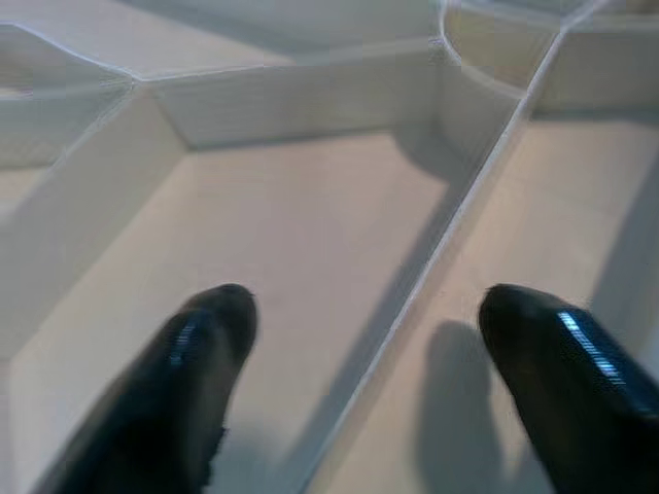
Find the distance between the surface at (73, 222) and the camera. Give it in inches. ~5.7 inches
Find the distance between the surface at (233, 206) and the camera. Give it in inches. ~6.2 inches
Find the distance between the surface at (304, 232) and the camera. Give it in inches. ~5.6 inches
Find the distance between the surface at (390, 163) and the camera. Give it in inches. ~6.0 inches
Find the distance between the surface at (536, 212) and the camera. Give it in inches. ~5.1 inches
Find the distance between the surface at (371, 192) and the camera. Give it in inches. ~5.8 inches
